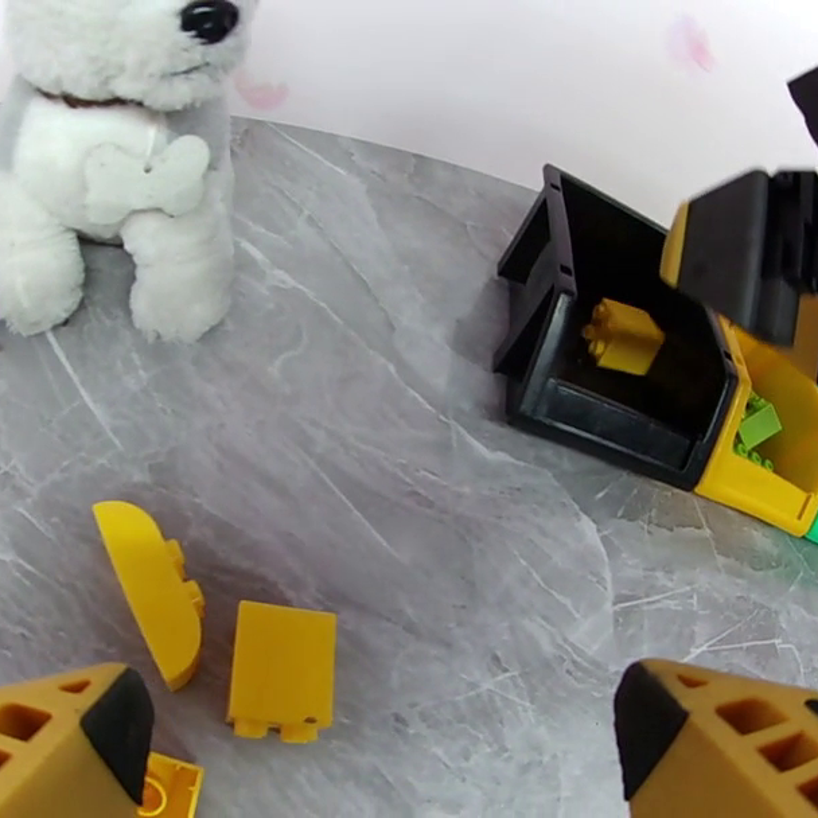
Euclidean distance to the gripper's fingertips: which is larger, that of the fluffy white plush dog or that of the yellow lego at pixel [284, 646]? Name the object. The fluffy white plush dog.
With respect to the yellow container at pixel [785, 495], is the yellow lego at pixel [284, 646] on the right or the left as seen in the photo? Left.
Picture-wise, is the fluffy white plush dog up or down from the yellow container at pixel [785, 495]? Up.
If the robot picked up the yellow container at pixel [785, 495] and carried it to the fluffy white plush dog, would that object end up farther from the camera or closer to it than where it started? Closer.
